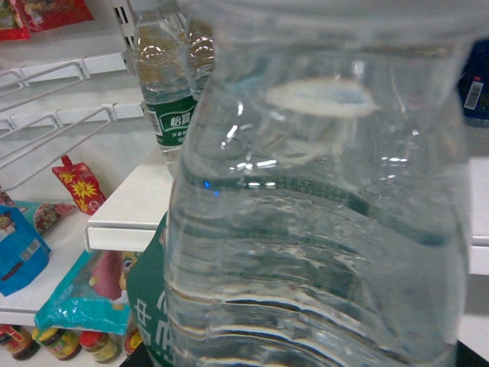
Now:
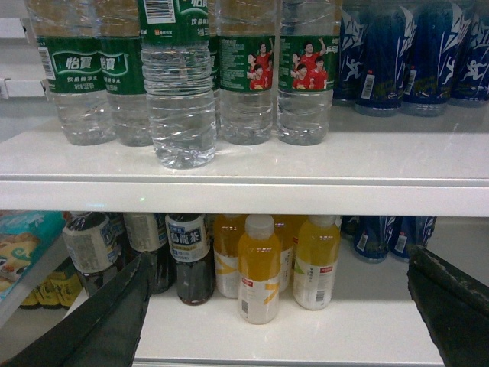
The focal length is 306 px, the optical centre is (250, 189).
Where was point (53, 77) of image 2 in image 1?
[161, 134]
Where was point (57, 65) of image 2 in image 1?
[164, 124]
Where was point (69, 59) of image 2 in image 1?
[172, 118]
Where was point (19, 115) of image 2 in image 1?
[125, 131]
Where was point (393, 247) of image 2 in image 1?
out of view
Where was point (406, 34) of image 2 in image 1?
out of view
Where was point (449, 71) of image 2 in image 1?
out of view
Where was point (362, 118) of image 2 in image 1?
[464, 131]
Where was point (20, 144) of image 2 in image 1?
[137, 182]
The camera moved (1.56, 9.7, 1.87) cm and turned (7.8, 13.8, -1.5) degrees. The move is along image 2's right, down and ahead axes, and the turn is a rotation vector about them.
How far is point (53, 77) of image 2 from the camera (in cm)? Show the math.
In image 1: (161, 134)
Lens distortion: small
With the camera's turn undone = (161, 134) rotated by (-7.8, -13.8, 1.5) degrees = (77, 169)
Parallax in y = 169 - 77 = 92 px
Pixels from centre = 169 - 189 = -20 px
Depth = (focal length · move down - pixels from centre · move ahead) / parallax = (306 · 9.7 - (-20) · 1.87) / 92 = (2968.2 - (-37.4)) / 92 = 3005.6 / 92 = 32.7 cm
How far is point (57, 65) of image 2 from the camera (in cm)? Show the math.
In image 1: (164, 124)
Lens distortion: small
With the camera's turn undone = (164, 124) rotated by (-7.8, -13.8, 1.5) degrees = (81, 159)
Parallax in y = 159 - 65 = 94 px
Pixels from centre = 159 - 189 = -30 px
Depth = (focal length · move down - pixels from centre · move ahead) / parallax = (306 · 9.7 - (-30) · 1.87) / 94 = (2968.2 - (-56.1)) / 94 = 3024.3 / 94 = 32.2 cm
